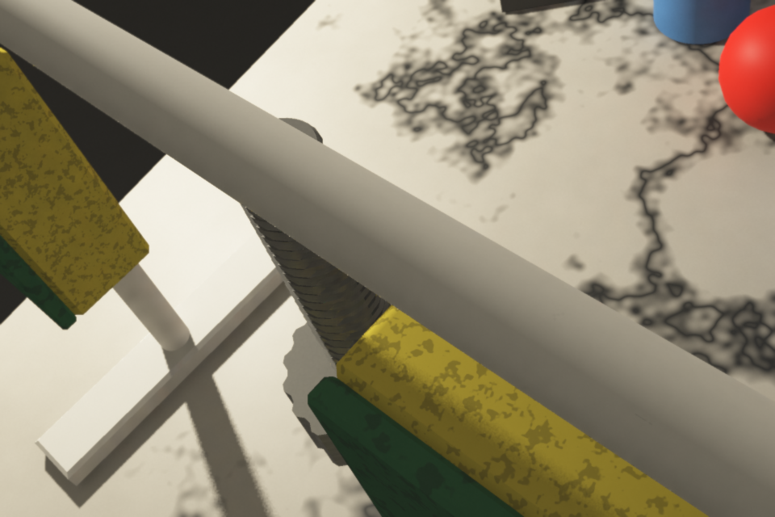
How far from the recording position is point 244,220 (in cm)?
51.2

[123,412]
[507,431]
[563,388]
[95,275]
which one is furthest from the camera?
[123,412]

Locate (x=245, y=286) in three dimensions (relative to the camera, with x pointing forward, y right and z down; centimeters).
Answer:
(46.9, -7.1, 1.4)

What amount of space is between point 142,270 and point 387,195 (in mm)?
301

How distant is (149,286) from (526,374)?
328 millimetres

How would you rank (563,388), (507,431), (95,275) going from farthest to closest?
(95,275)
(507,431)
(563,388)

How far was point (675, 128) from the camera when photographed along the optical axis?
0.479 m

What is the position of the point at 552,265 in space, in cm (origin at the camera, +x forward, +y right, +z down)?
(44.8, 7.9, 0.3)

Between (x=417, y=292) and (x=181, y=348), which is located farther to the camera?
(x=181, y=348)

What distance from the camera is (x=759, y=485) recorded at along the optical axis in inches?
4.02

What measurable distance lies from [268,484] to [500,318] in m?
0.316

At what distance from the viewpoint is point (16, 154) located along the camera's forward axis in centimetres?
26.6

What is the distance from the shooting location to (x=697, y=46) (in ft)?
1.669

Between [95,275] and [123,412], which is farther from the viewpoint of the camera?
[123,412]

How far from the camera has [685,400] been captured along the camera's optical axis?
109 mm

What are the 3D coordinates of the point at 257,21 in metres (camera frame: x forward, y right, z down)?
(1.680, -0.234, -0.425)

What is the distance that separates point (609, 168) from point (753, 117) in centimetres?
7.2

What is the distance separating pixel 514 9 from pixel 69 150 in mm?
346

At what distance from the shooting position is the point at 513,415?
0.140 metres

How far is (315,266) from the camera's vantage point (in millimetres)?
190

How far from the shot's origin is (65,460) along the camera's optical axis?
1.423ft

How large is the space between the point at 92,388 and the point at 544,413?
14.11 inches

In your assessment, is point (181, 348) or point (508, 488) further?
point (181, 348)
